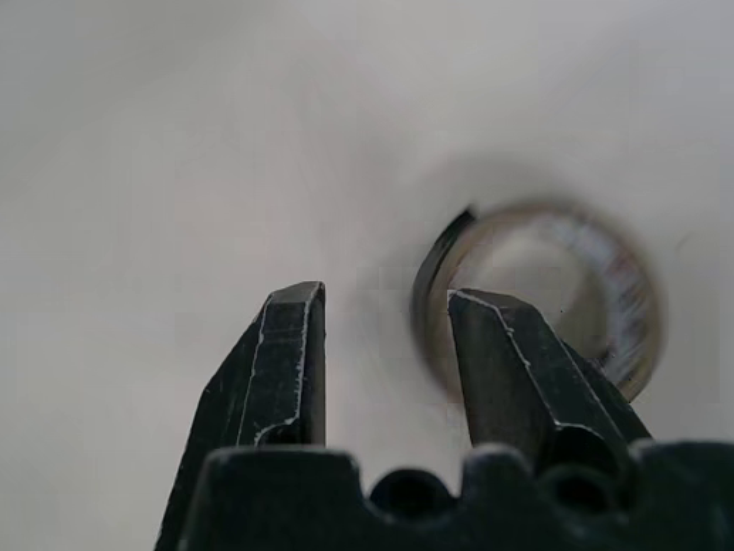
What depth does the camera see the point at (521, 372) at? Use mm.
73mm.

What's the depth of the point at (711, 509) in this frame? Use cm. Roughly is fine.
5cm.

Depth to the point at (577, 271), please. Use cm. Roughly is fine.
13cm.

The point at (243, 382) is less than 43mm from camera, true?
No.

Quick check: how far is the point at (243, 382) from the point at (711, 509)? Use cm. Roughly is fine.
5cm.

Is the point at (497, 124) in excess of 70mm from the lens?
Yes.

